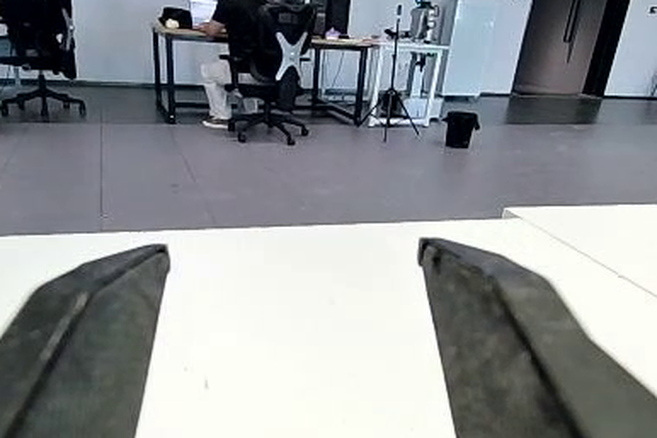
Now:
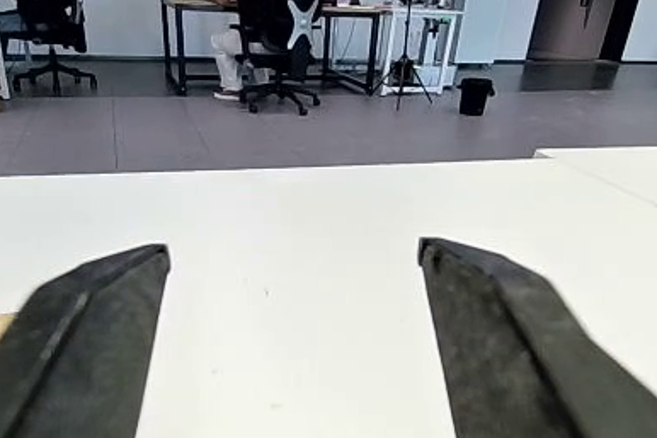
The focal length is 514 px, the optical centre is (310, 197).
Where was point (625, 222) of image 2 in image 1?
[591, 294]
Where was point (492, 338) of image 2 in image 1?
on the gripper
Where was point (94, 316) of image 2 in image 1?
on the gripper
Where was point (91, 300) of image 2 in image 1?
on the gripper
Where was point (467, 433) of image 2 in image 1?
on the gripper
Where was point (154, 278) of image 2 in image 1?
on the gripper
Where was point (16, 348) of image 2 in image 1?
on the gripper
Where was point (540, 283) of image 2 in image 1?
on the gripper
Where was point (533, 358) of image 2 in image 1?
on the gripper
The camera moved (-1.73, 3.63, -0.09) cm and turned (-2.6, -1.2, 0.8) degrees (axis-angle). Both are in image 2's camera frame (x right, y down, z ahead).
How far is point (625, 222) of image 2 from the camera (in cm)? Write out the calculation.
Same point in image 1: (591, 294)
Lens distortion: small
With the camera's turn undone = (591, 294) rotated by (2.6, 1.2, -0.8) degrees = (604, 267)
Shift in y = 267 − 222 = 45 px
Pixels from centre = 267 − 197 = 70 px
Depth = (focal length × move down − pixels from centre × move ahead) / shift = (514 × 3.63 − 70 × (-0.09)) / 45 = (1865.82 − (-6.3)) / 45 = 1872.12 / 45 = 41.6 cm
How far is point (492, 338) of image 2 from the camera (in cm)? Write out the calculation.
Same point in image 1: it moves with the camera, so can't triangulate
Estimated depth ≈ 7.1 cm
